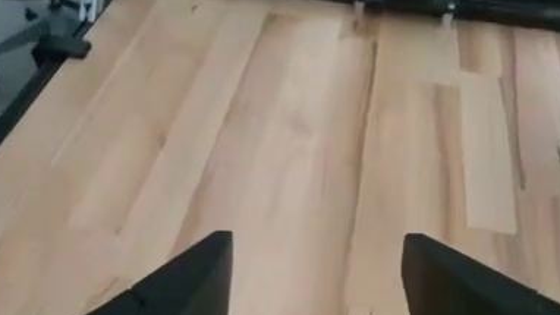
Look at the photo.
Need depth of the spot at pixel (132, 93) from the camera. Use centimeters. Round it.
49 cm
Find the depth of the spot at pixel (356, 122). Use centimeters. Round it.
47 cm
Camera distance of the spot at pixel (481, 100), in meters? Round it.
0.49 m
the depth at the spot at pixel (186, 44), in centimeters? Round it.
54 cm
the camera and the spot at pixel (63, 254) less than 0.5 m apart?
Yes
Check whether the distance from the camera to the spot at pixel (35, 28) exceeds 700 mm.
Yes
